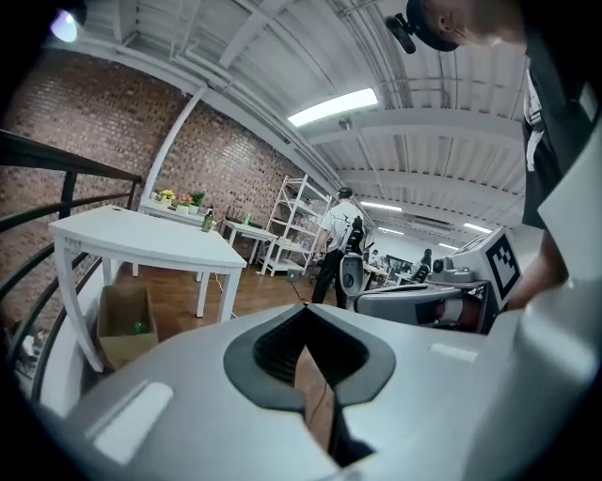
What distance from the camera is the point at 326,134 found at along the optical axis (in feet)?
6.75

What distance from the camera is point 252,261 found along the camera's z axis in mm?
2806

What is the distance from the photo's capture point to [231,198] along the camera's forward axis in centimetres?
218.3

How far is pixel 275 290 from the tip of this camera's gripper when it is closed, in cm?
208.3

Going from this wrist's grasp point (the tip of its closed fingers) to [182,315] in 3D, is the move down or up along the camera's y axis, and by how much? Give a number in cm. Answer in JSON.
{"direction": "down", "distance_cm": 57.7}

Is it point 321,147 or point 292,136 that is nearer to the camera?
point 292,136

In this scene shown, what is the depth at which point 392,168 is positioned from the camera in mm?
2740

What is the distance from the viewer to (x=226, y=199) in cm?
211.5

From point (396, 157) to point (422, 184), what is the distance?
2.607ft

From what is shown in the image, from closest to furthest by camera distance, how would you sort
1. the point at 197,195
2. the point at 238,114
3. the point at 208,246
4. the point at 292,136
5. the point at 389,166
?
the point at 208,246, the point at 197,195, the point at 238,114, the point at 292,136, the point at 389,166

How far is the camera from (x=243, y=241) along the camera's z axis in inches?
100.20

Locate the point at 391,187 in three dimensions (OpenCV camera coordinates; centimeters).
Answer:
(245.3, -140.0, 354.7)

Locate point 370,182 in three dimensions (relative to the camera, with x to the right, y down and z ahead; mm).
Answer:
(1612, -1341, 3220)

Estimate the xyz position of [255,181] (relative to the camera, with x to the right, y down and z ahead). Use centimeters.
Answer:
(-89.1, -99.7, 240.1)

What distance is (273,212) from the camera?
9.291 feet

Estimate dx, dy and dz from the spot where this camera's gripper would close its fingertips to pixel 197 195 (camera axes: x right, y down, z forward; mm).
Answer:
(-1137, -484, 1147)

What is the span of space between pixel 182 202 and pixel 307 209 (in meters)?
2.02

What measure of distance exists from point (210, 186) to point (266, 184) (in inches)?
40.67

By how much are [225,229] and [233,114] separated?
192.3 cm

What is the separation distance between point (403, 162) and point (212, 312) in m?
3.84

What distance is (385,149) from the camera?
7.427ft

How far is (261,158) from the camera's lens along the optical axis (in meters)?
2.34

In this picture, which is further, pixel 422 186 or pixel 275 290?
pixel 422 186

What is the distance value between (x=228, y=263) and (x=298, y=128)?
9.080ft

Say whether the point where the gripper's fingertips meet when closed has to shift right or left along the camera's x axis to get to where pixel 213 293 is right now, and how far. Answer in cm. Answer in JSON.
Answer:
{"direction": "left", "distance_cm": 99.2}

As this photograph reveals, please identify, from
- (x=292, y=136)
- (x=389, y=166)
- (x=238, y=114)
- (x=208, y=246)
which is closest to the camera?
(x=208, y=246)

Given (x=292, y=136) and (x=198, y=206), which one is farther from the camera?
(x=292, y=136)
